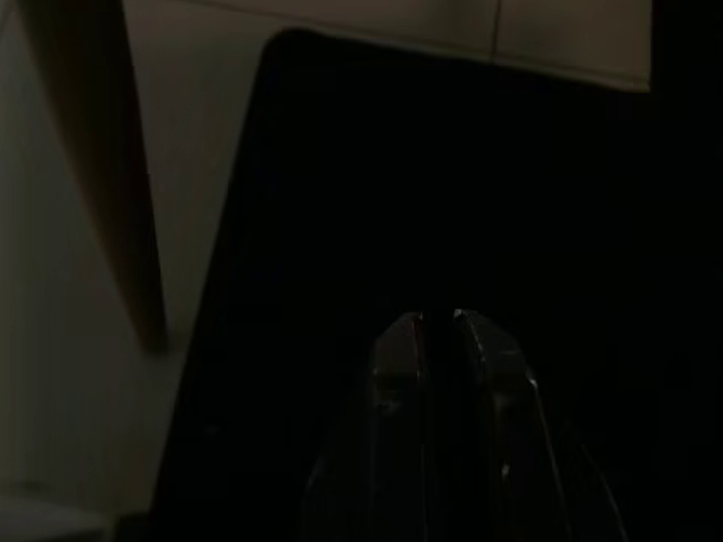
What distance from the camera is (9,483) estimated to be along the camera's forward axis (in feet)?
2.126

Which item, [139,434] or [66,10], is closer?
[66,10]

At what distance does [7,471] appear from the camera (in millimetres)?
650

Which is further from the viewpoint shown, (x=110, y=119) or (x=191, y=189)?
(x=191, y=189)

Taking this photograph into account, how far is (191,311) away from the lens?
2.306ft

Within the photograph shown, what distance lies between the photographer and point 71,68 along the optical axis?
1.135ft

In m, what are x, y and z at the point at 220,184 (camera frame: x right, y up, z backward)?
(-0.156, 0.096, -0.758)

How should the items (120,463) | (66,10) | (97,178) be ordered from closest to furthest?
(66,10)
(97,178)
(120,463)

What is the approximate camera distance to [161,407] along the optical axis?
0.669 m

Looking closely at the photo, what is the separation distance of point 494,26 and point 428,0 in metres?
0.089

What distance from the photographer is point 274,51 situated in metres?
0.815

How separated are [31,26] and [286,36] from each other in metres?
0.528

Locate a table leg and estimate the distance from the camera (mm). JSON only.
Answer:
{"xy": [86, 103], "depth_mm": 370}

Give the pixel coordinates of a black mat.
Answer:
(355, 189)

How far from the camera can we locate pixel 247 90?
0.799 metres

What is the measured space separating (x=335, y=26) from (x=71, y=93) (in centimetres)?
52.3

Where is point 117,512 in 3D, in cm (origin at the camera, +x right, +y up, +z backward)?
(-22.7, -22.5, -64.1)

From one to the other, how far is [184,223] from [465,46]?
15.73 inches

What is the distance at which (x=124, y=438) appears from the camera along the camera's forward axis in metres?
0.663
